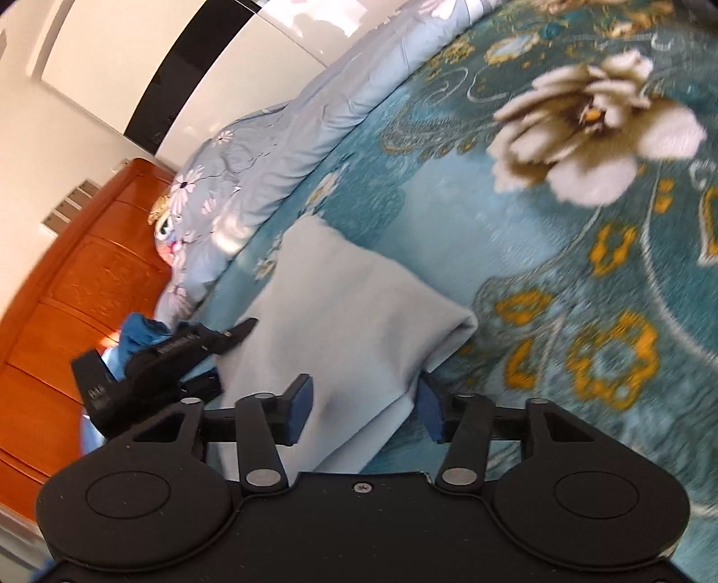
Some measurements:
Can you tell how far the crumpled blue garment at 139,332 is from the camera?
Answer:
Relative to the camera, the crumpled blue garment at 139,332 sits at a depth of 53.0 centimetres.
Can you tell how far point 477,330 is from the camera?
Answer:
Relative to the camera, point 477,330 sits at a depth of 14.9 centimetres.
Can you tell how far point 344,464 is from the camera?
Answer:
Relative to the camera, point 344,464 sits at a depth of 14.1 centimetres.
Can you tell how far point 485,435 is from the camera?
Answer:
Relative to the camera, point 485,435 sits at a depth of 7.1 centimetres.
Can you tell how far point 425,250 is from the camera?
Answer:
Relative to the camera, point 425,250 sits at a depth of 21.6 centimetres.
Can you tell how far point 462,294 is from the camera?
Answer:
Relative to the camera, point 462,294 sits at a depth of 17.3 centimetres.
